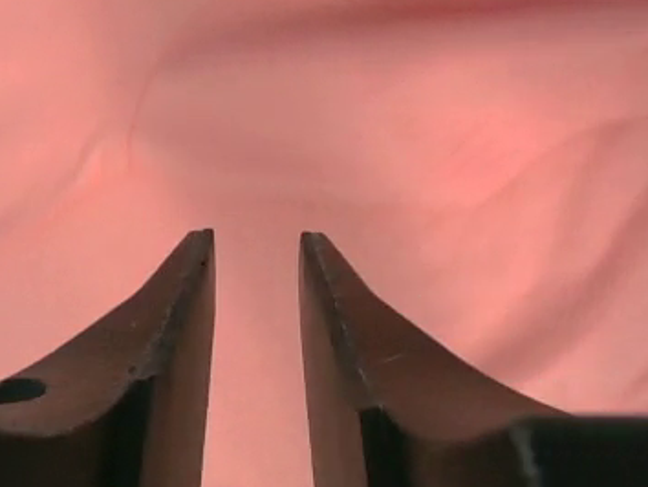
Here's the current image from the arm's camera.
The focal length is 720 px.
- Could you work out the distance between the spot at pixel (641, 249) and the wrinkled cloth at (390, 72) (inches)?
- Straight line: 4.3 in.
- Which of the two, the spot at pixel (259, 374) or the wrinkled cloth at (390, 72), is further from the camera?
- I think the spot at pixel (259, 374).
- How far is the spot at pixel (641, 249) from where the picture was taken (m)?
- Its depth is about 0.264 m.
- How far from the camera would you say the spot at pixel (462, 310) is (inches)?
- Maybe 11.2 in.
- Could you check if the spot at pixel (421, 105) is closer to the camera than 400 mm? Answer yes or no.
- yes
